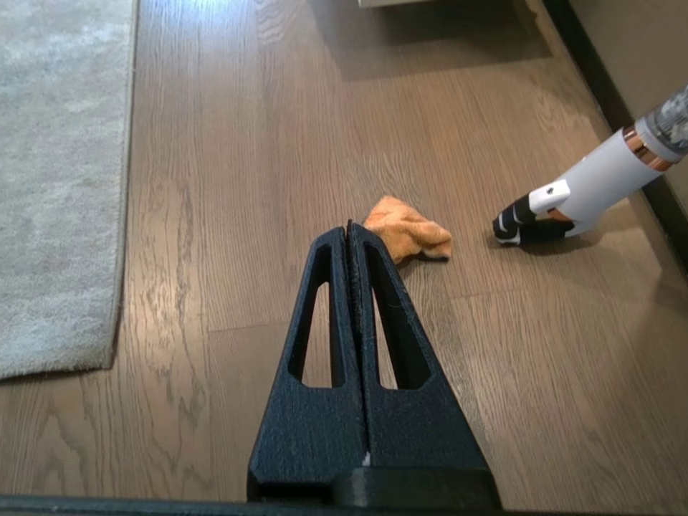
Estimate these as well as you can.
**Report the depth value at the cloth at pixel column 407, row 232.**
Approx. 700 mm.

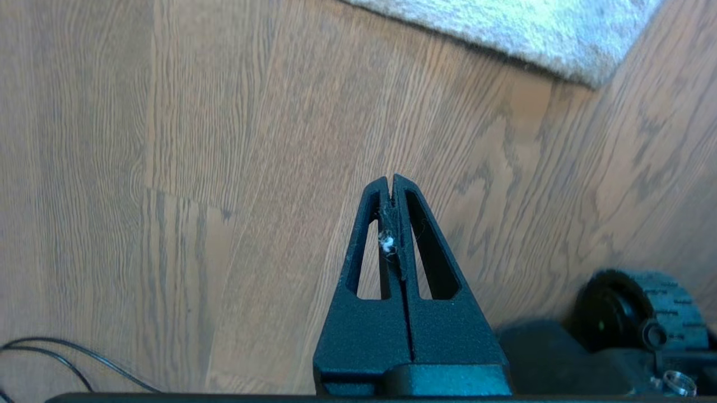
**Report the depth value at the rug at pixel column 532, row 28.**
Approx. 354 mm.

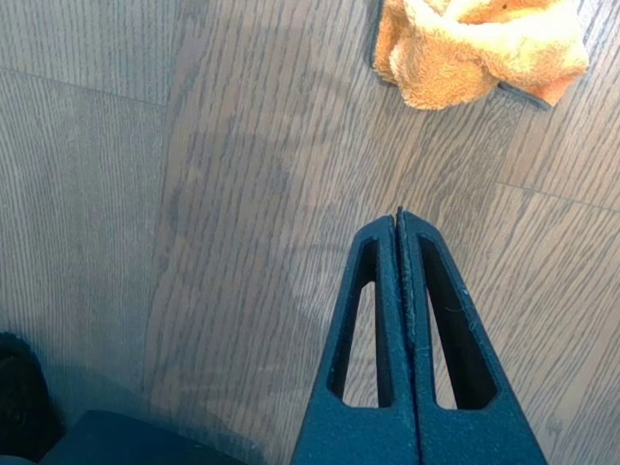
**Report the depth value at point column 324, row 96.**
Approx. 400 mm.

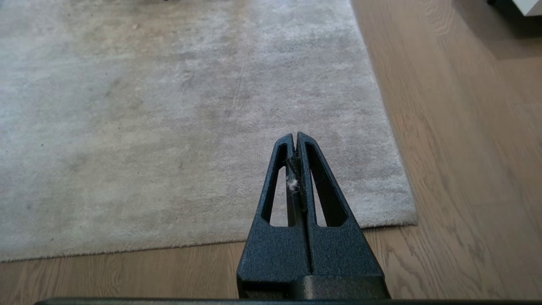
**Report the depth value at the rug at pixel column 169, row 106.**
Approx. 870 mm.

